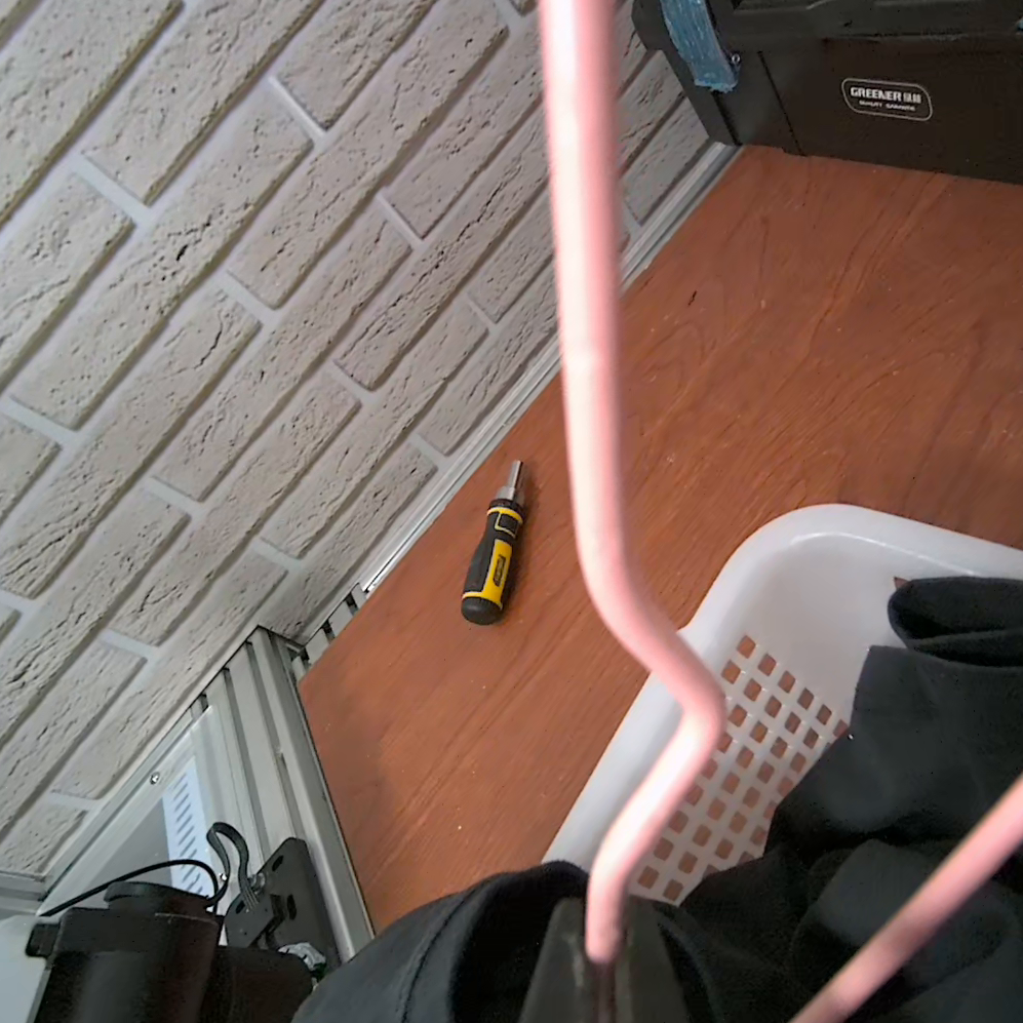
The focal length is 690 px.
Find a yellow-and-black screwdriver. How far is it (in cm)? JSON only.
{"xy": [487, 588], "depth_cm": 44.6}
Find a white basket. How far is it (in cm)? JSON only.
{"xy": [788, 622], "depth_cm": 25.4}
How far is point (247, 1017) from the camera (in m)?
0.34
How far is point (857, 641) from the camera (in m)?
0.26
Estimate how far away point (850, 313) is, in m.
0.42
